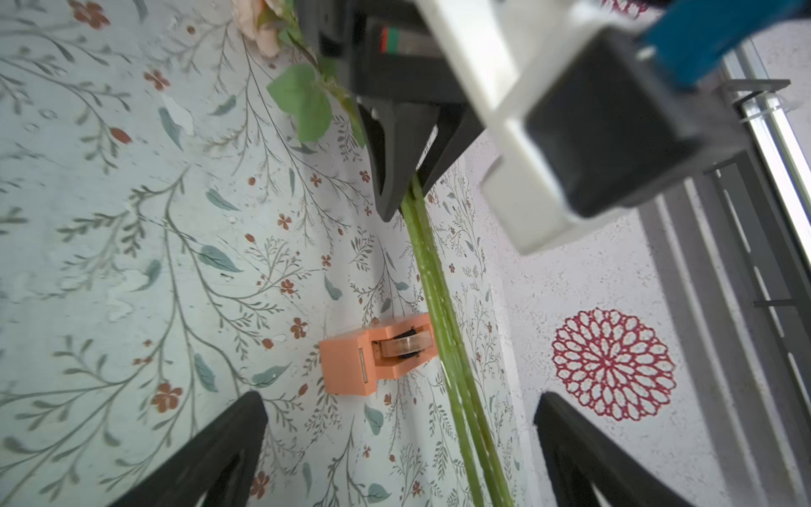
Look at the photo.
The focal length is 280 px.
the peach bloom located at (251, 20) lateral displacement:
15.7 cm left
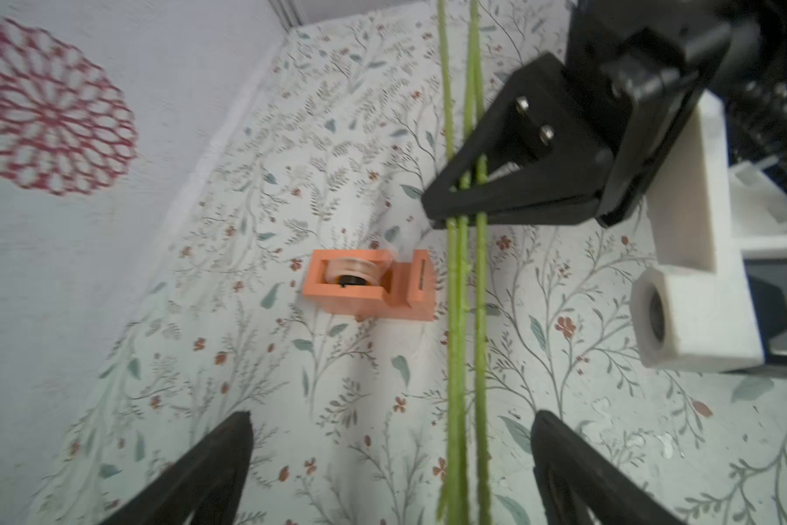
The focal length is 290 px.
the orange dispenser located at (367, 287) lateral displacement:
2.6 cm left
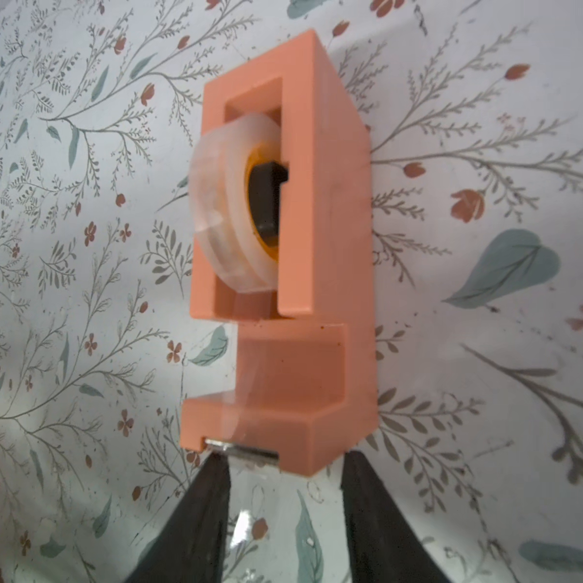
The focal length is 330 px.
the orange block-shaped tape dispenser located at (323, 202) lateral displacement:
0.9 cm right
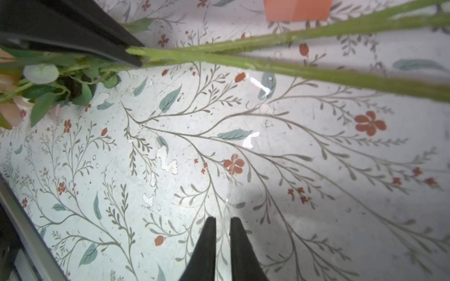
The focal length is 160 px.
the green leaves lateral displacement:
17.5 cm left
